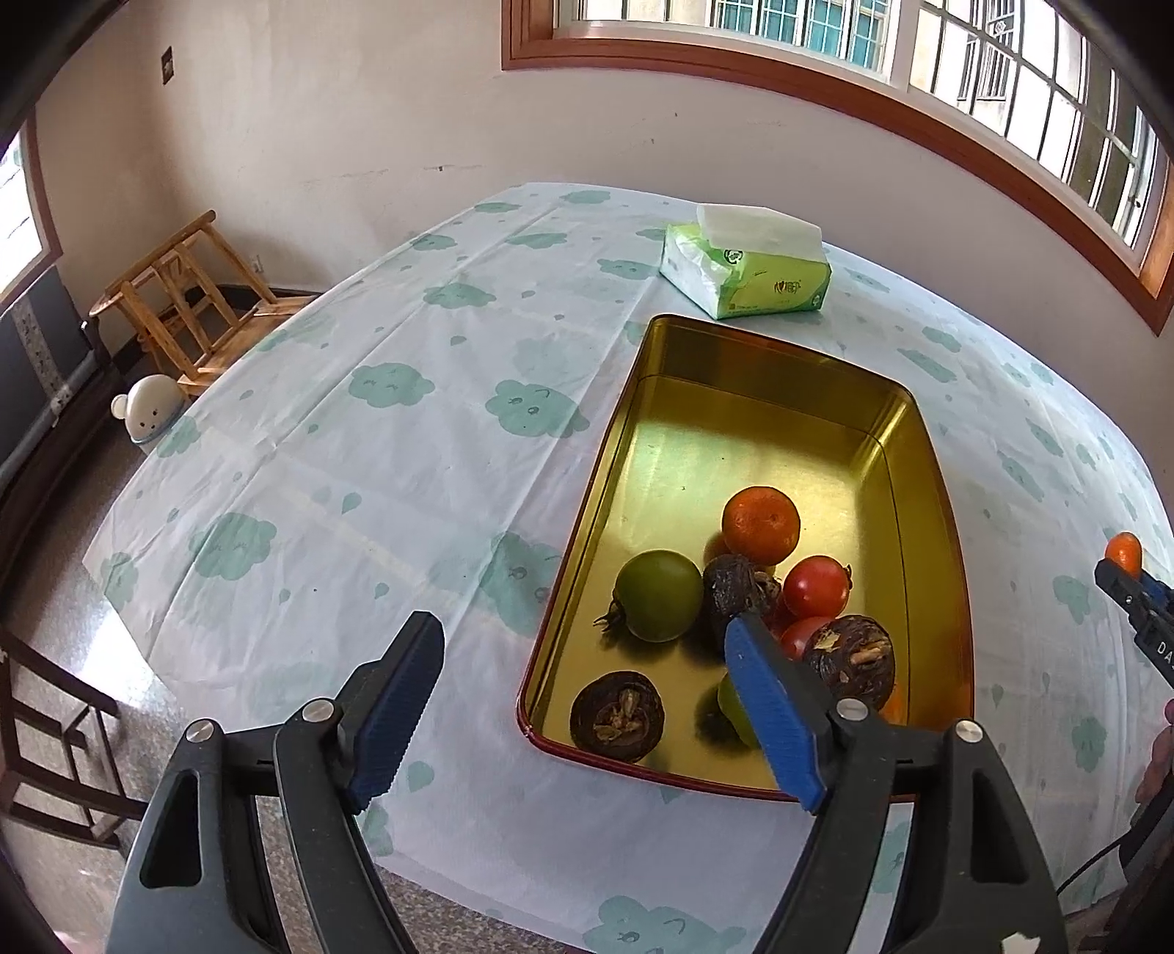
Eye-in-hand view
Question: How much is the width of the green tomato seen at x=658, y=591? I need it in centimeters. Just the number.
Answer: 3.4

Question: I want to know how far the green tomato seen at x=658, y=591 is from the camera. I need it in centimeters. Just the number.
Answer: 16.8

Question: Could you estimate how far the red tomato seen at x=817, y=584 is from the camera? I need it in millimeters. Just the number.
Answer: 176

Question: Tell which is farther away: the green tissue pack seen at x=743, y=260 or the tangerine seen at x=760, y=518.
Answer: green tissue pack

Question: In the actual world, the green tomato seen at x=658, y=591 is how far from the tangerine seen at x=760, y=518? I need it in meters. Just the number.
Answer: 0.061

